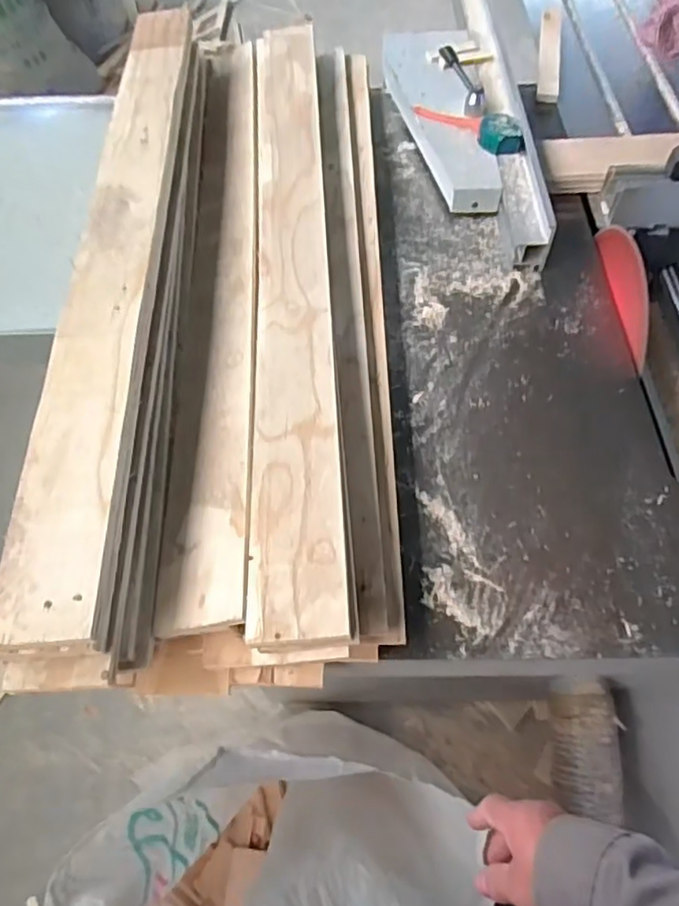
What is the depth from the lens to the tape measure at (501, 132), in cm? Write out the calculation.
Opposite edges: (477, 136), (523, 136)
True size across the line of sight ≈ 7.4 cm
Apparent size = 523 - 477 = 46 px
Focal length ≈ 620 px
Distance from the camera = focal length · true size / apparent size = 620 · 7.4 / 46 = 99.7 cm
